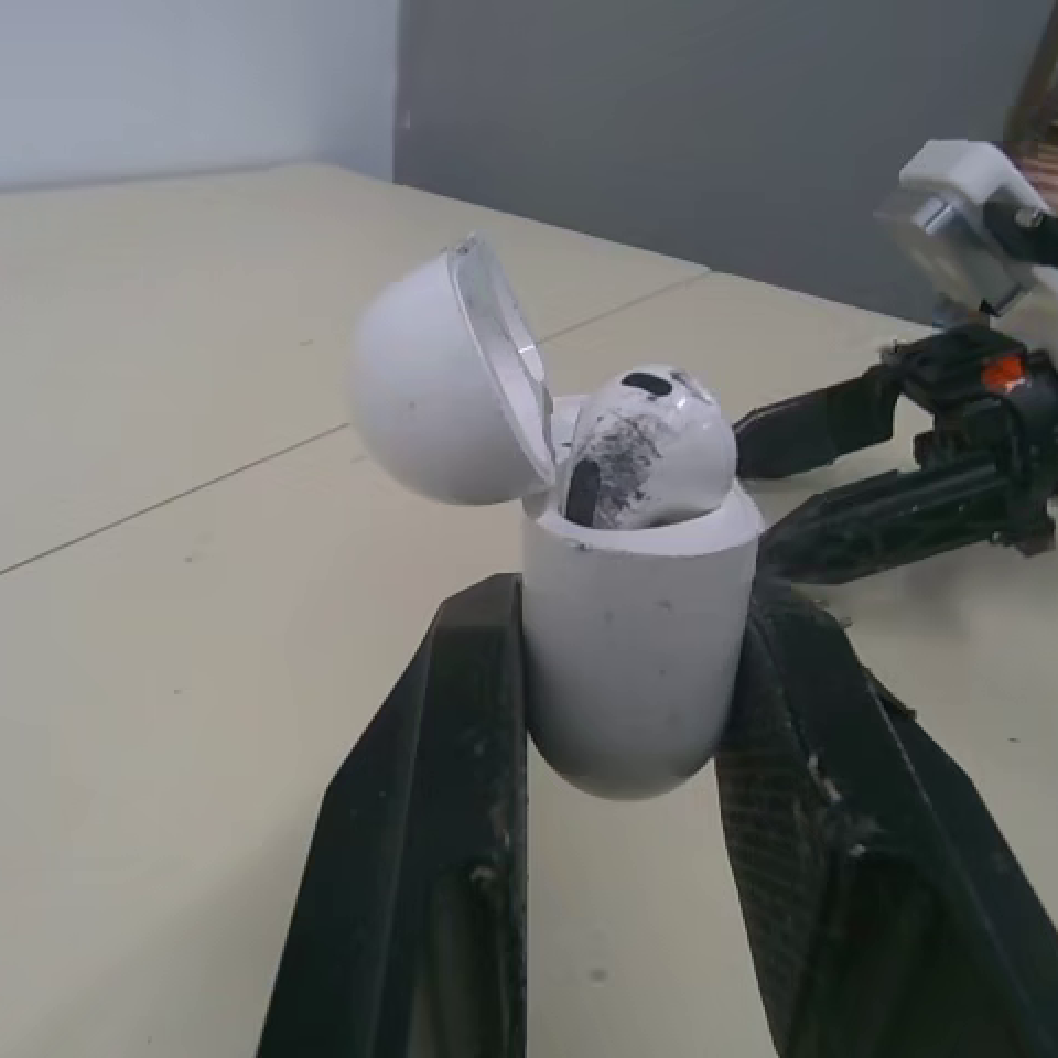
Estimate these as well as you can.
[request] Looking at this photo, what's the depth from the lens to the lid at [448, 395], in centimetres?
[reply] Somewhere near 7.1 centimetres.
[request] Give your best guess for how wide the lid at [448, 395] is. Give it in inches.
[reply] That'd be about 0.7 inches.
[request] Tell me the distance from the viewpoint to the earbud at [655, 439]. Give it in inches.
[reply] It's roughly 2.8 inches from the lens.
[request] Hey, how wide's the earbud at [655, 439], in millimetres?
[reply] Around 14 millimetres, I'd say.
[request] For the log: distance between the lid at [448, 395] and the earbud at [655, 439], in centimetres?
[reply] About 1.7 centimetres, straight-line.
